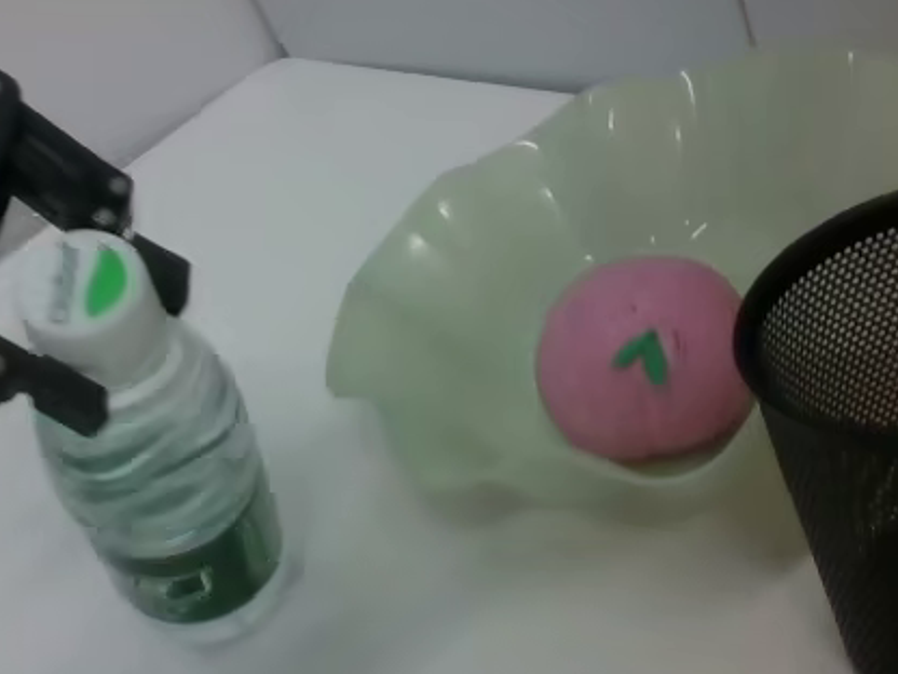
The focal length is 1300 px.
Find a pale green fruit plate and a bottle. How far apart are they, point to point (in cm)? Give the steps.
Pale green fruit plate: at (711, 165), depth: about 48.7 cm
Bottle: at (169, 493), depth: about 38.7 cm
Gap in the image plane: about 22.0 cm
Depth gap = 48.7 - 38.7 = 10.0 cm
Straight-line distance = sqrt(gap in the image plane^2 + depth gap^2) = sqrt(22.0^2 + 10.0^2) = 24.2 cm
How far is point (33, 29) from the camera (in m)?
0.811
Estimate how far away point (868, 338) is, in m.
0.317
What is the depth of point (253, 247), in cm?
67.9
